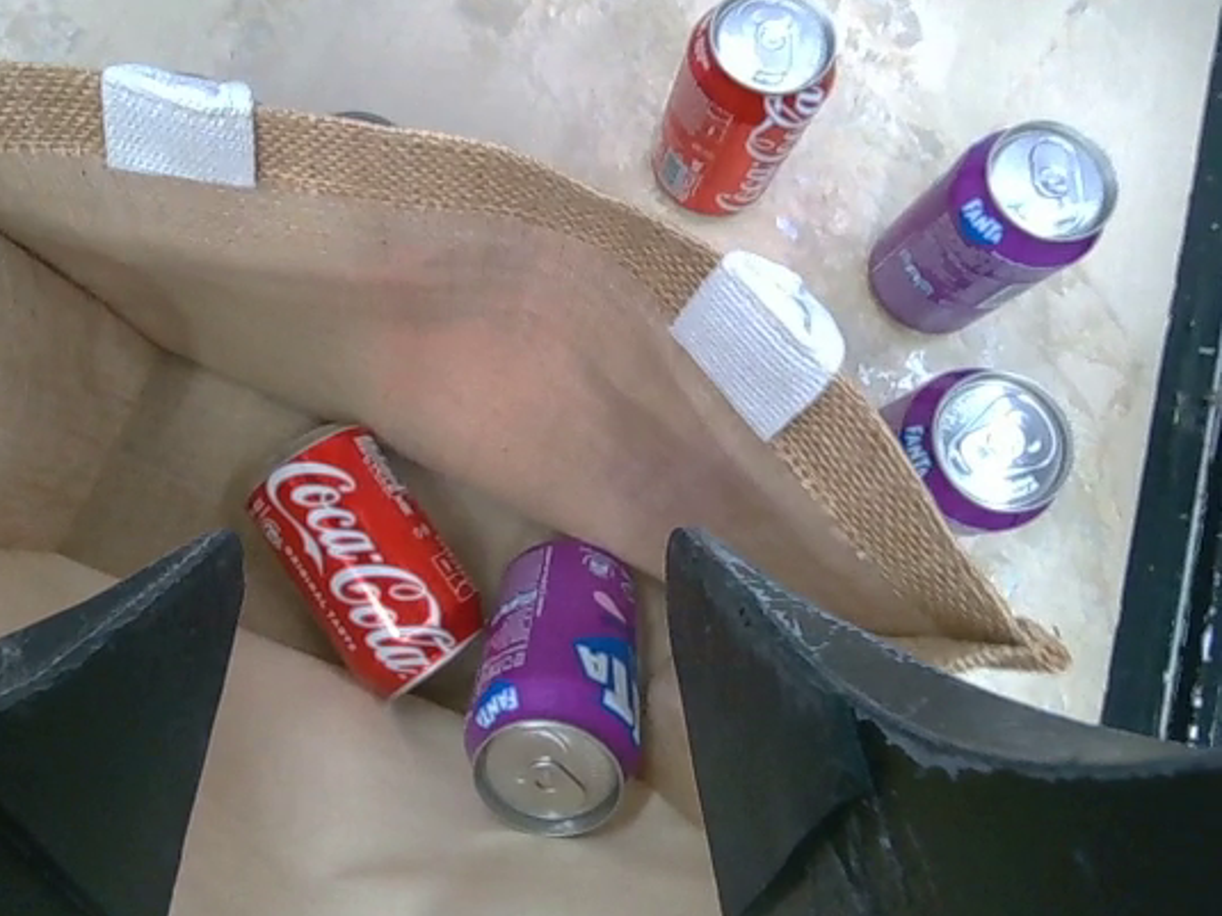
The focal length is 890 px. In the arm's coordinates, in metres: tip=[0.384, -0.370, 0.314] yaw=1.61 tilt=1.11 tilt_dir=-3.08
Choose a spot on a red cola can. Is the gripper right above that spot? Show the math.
Red cola can: pixel (757, 71)
Going straight down, the gripper lands at: (494, 613)
Offset right in the picture ≈ 0.112 m
Offset up in the picture ≈ 0.219 m
Picture right, in the arm's axes = (cos(yaw), sin(yaw)) = (cos(1.61), sin(1.61)) = (-0.039, 0.999)
Picture up, in the arm's axes = (-sin(yaw), cos(yaw)) = (-0.999, -0.039)
Move = offset right · picture right + offset up · picture up = 0.112 · (-0.039, 0.999) + 0.219 · (-0.999, -0.039) = (-0.223, 0.103) m
New position = tip + move = (0.384, -0.370) + (-0.223, 0.103) = (0.161, -0.267) m
Distance to move = √((-0.223)² + 0.103²) = 0.246 m
Lined up (within 0.02 m)? 0.246 ≥ 0.02, so no
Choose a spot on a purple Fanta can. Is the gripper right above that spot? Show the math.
Purple Fanta can: pixel (985, 437)
Going straight down, the gripper lands at: (494, 613)
Offset right in the picture ≈ 0.190 m
Offset up in the picture ≈ 0.063 m
Picture right, in the arm's axes = (cos(yaw), sin(yaw)) = (cos(1.61), sin(1.61)) = (-0.039, 0.999)
Picture up, in the arm's axes = (-sin(yaw), cos(yaw)) = (-0.999, -0.039)
Move = offset right · picture right + offset up · picture up = 0.190 · (-0.039, 0.999) + 0.063 · (-0.999, -0.039) = (-0.070, 0.187) m
New position = tip + move = (0.384, -0.370) + (-0.070, 0.187) = (0.314, -0.183) m
Distance to move = √((-0.070)² + 0.187²) = 0.200 m
Lined up (within 0.02 m)? 0.200 ≥ 0.02, so no
